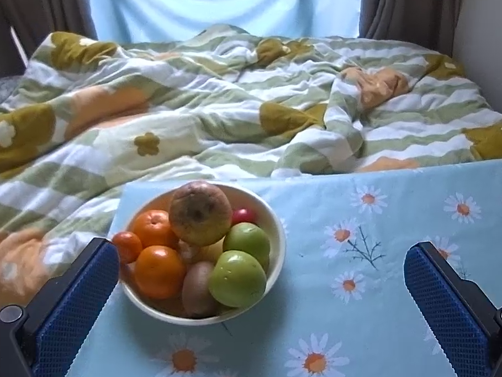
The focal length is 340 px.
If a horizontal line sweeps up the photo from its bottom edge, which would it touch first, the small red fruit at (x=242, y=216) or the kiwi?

the kiwi

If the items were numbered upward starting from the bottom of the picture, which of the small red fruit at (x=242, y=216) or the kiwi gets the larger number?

the small red fruit

